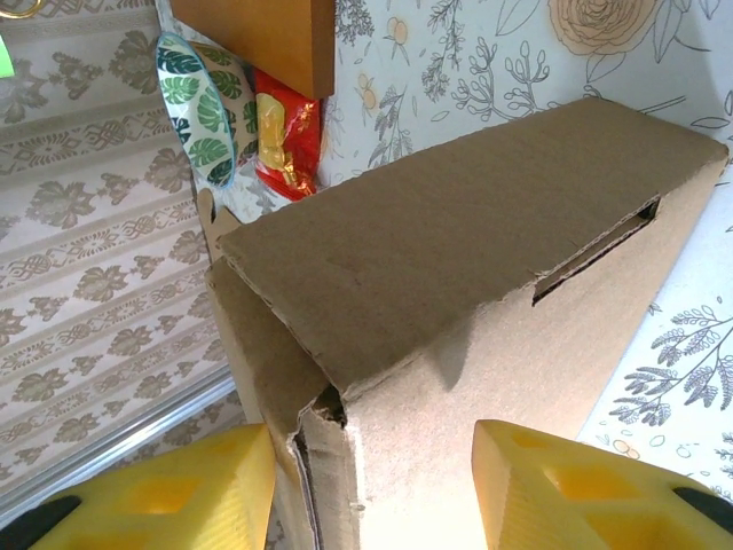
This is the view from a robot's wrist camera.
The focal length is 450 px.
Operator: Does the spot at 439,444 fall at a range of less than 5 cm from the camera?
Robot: No.
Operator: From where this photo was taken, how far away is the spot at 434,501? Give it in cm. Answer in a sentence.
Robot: From the lens, the spot at 434,501 is about 12.4 cm away.
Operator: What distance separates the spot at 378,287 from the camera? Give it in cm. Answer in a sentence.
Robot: The spot at 378,287 lies at roughly 9.1 cm from the camera.
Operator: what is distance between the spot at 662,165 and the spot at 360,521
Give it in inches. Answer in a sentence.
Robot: The 3D distance between the spot at 662,165 and the spot at 360,521 comes to 5.2 in.
